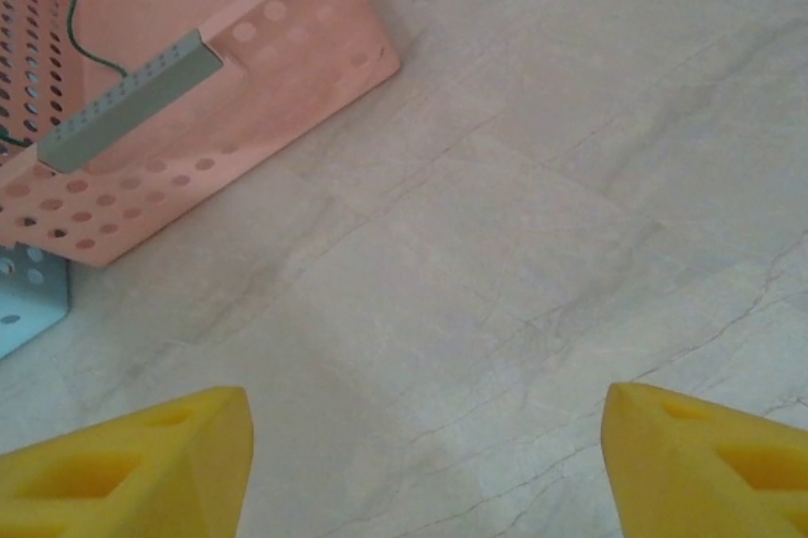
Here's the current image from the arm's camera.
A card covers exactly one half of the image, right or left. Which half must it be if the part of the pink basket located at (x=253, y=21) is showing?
Right
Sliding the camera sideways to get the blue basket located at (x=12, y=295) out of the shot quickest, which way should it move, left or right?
Right
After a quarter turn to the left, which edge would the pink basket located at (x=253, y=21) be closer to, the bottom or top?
Bottom
